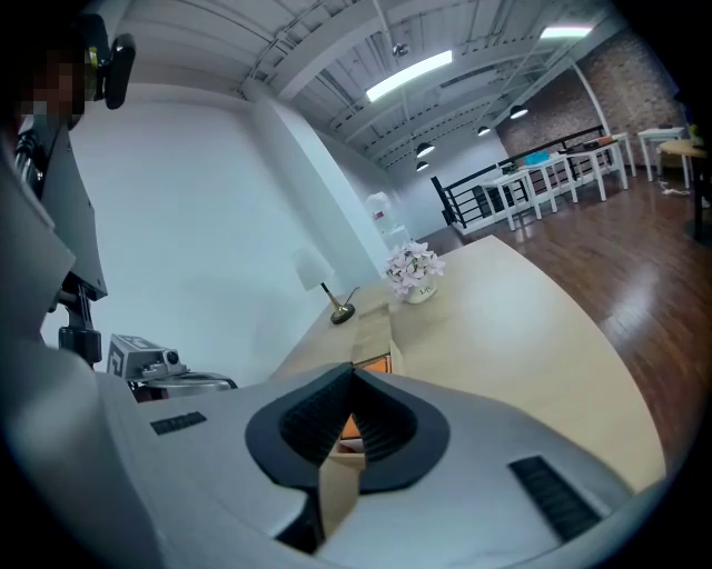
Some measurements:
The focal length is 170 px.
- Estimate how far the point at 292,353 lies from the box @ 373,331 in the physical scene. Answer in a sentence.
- I'd say 51.9 cm.
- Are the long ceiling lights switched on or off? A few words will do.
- Switched on
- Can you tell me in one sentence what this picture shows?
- A wide-angle view over a gripper's jaws shows a pale wooden table with a lamp and a pot of flowers, in a large room with a dark wood floor and white tables in the background.
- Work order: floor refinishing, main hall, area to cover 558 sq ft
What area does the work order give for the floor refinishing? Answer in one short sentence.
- The work order gives an area of 558 sq ft.
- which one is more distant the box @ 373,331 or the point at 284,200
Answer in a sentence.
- That's the point at 284,200.
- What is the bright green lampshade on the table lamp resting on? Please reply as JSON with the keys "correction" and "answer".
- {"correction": "The lampshade is white, not bright green.", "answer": "It is held up by a slim stem on a round, dark base."}
